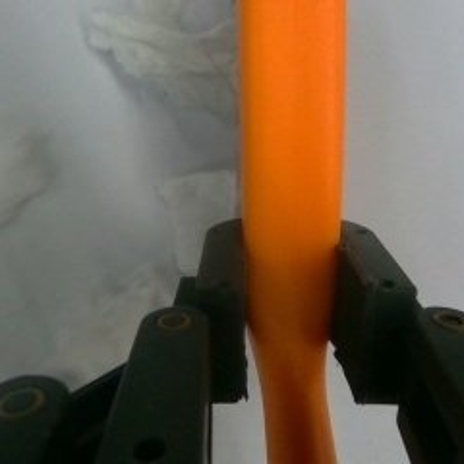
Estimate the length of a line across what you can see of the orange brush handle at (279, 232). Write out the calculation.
True size ≈ 2.0 cm
Edges: (244, 232), (339, 232)
Size in the image = 339 - 244 = 95 px
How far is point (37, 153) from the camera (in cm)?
14.2
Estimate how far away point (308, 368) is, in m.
0.094
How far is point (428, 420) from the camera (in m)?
0.066
